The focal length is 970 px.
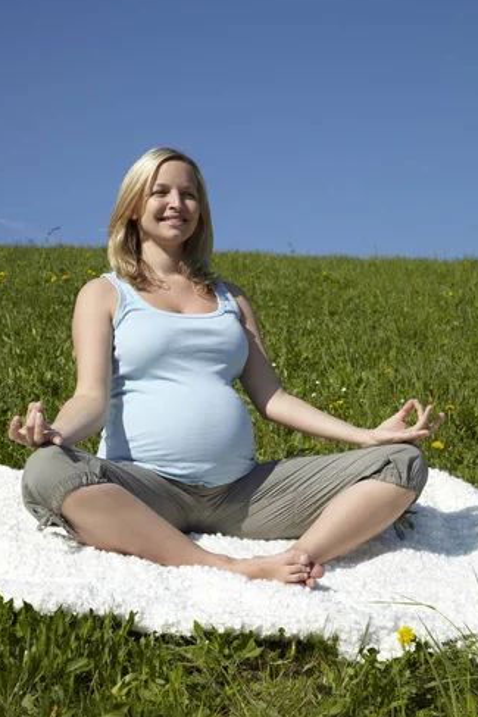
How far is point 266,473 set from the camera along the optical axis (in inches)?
164

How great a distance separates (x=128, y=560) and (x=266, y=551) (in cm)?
74

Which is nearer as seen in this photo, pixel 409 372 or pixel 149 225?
pixel 149 225

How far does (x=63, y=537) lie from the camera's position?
12.2 feet

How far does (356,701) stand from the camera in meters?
2.78

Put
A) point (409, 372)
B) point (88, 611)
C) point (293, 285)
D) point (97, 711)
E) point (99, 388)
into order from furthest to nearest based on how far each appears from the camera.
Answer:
point (293, 285) → point (409, 372) → point (99, 388) → point (88, 611) → point (97, 711)

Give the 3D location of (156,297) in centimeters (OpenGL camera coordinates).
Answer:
(-36, 26, -421)

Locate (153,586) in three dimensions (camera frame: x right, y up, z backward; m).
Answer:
(-0.28, -0.76, -3.25)

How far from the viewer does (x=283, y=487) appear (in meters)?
4.13

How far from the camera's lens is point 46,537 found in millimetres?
3781

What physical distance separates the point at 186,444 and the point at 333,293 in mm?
6777

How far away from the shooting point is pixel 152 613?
3.07 meters

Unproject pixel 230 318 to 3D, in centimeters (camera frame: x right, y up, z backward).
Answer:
(-4, 18, -426)

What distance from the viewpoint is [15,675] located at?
8.92ft

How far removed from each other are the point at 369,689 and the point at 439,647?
0.24m

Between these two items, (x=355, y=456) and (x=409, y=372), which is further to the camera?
(x=409, y=372)

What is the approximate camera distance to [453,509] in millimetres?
4795

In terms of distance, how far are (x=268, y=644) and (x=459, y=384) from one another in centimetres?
400

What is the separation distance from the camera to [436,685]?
2.87m

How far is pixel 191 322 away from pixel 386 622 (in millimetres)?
1541

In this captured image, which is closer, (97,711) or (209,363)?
(97,711)

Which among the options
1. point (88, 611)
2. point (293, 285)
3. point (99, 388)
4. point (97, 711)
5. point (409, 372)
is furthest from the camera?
point (293, 285)

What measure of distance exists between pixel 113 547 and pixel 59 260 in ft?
28.3
